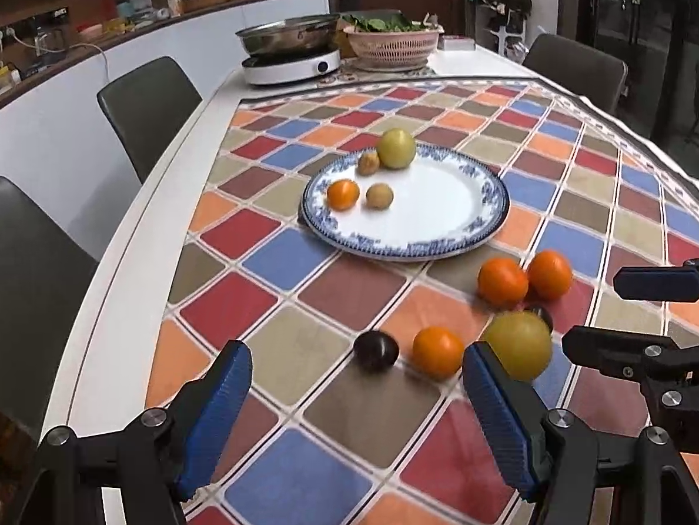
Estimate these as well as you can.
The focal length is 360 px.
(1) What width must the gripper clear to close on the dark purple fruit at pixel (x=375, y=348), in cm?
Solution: Approx. 2.9 cm
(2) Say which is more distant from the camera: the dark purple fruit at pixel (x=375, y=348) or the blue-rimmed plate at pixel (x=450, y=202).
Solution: The blue-rimmed plate
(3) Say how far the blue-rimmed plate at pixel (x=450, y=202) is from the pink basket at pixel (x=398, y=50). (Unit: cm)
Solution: Approx. 54.0 cm
